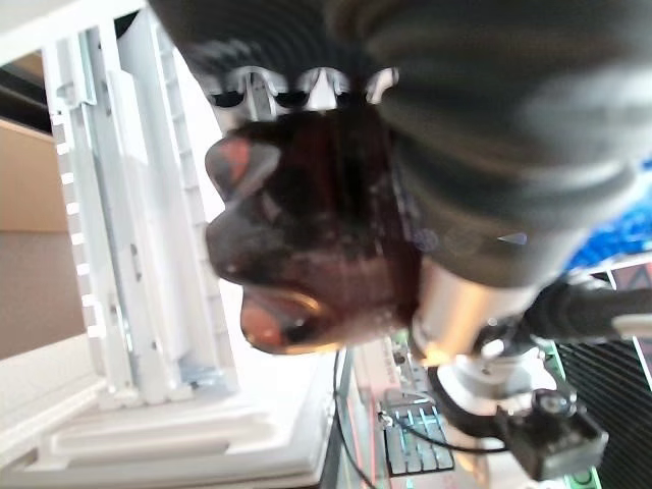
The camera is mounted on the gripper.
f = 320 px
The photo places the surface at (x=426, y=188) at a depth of 2.5 inches.
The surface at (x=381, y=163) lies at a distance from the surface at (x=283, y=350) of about 2.4 inches.
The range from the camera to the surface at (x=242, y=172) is 3.6 inches.
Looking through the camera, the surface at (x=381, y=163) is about 3.4 inches away.
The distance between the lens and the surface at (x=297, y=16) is 2.5 inches.
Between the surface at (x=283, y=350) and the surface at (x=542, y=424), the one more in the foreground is the surface at (x=283, y=350).
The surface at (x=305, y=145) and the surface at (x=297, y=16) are 1.2 inches apart.
